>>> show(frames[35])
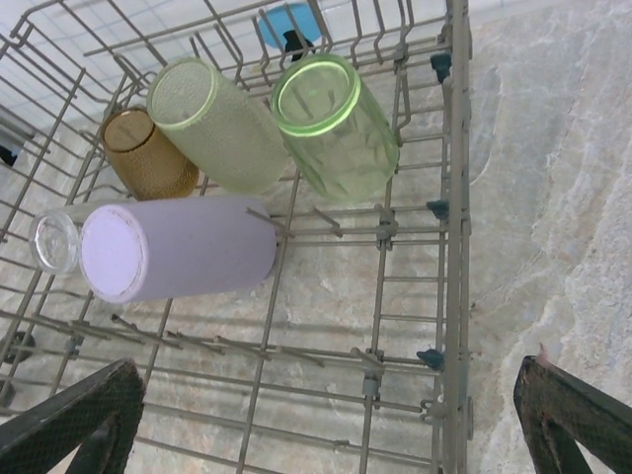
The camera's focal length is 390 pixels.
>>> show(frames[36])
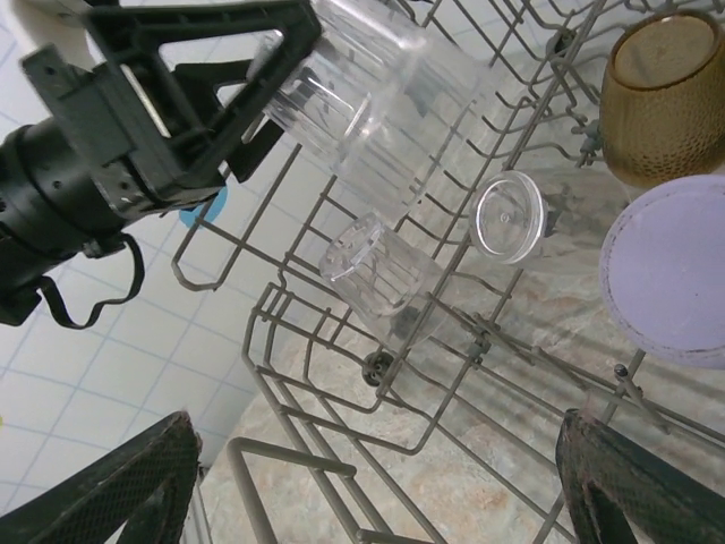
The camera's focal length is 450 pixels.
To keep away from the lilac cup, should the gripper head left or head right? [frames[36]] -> Left.
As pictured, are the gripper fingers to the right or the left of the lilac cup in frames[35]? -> Right.
